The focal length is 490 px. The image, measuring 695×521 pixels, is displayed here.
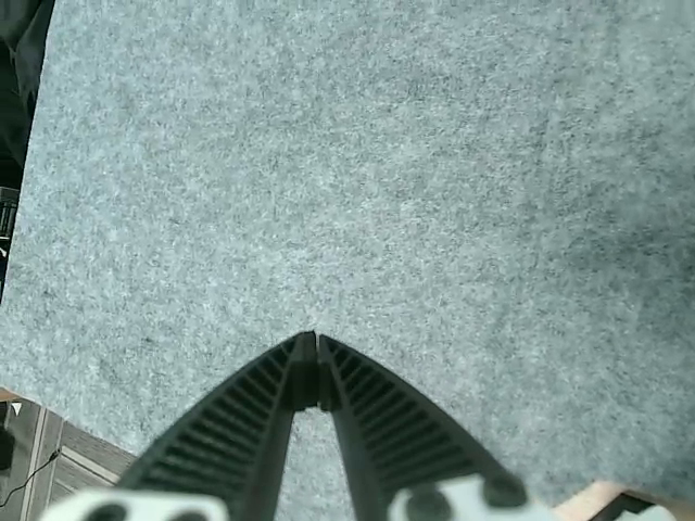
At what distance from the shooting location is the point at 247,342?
0.963 feet

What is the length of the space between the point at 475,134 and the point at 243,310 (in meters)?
0.17

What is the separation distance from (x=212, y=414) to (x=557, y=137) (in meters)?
0.20

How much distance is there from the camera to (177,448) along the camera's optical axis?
88mm

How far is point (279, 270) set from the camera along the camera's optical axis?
0.29 metres

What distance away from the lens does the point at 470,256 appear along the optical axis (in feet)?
0.79

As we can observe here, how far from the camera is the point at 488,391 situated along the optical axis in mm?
234

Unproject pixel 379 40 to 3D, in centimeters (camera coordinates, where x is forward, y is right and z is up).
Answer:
(26.6, 1.9, 11.9)

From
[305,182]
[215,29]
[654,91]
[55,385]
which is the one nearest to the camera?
[654,91]

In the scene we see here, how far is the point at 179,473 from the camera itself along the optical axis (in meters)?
0.08

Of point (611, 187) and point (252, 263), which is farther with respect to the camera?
point (252, 263)

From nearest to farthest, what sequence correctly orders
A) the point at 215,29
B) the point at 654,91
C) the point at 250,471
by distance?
the point at 250,471 < the point at 654,91 < the point at 215,29

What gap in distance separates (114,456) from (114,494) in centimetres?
134.0

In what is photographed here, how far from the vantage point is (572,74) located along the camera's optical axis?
22.5 cm

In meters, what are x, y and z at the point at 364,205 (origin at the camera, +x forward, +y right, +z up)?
(0.265, 0.010, 0.030)

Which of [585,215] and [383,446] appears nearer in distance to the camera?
[383,446]

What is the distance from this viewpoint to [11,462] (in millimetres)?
1402

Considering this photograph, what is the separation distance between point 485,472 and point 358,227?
7.60 inches

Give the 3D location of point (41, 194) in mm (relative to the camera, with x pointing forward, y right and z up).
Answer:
(380, -234, 52)

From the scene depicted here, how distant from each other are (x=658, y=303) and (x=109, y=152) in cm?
34.5

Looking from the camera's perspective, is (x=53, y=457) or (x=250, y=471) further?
(x=53, y=457)

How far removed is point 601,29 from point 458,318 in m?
0.15

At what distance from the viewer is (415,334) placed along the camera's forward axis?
0.25 metres
